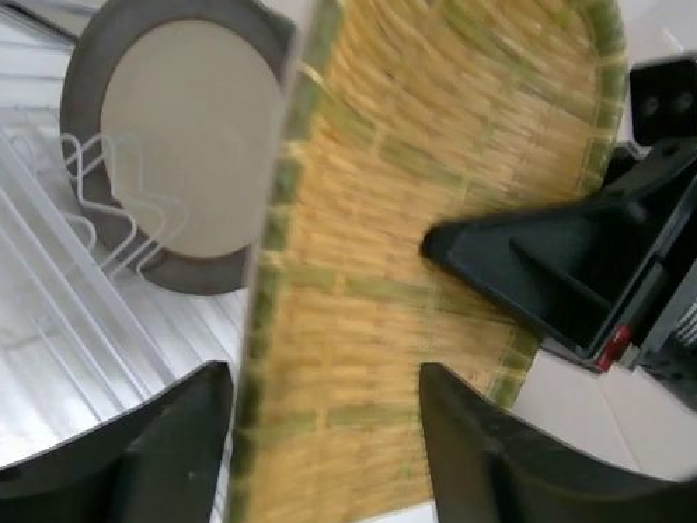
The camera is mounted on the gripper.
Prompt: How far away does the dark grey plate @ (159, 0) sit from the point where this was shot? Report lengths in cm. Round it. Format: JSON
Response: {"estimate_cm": 37}

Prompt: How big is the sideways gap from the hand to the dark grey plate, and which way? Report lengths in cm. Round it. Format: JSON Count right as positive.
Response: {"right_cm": -12}

